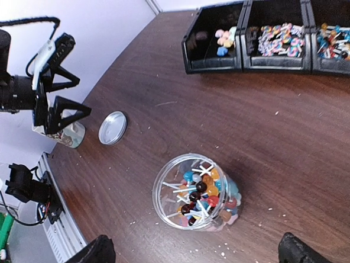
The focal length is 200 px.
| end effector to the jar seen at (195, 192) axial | 5 in |
